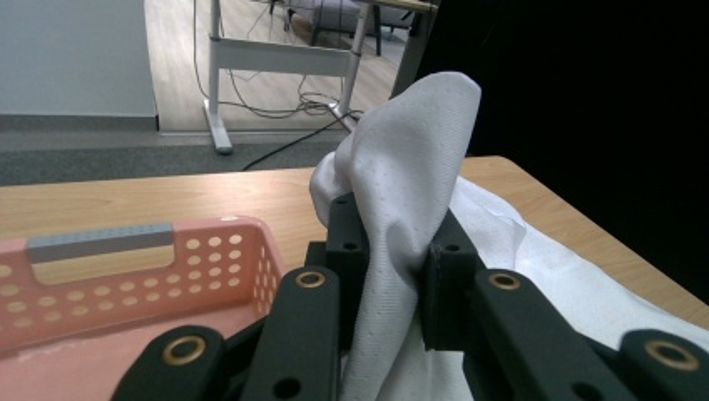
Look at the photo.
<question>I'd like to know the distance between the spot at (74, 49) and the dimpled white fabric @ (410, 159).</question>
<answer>Approximately 1698 millimeters.</answer>
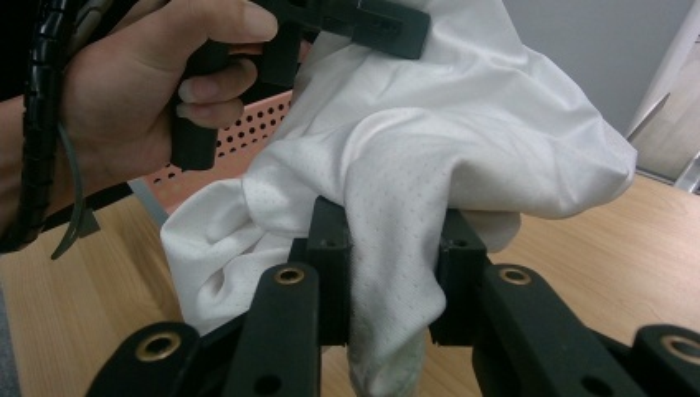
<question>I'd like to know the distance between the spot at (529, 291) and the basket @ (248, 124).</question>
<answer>Approximately 406 millimeters.</answer>
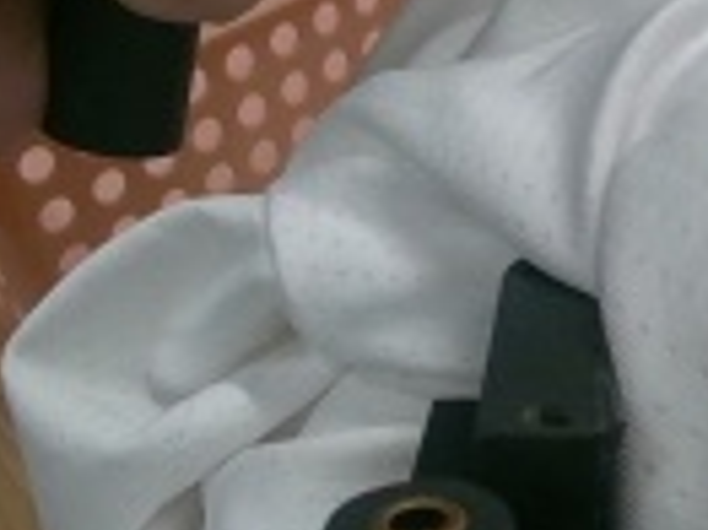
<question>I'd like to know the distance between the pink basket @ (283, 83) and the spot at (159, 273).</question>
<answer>Approximately 207 millimeters.</answer>
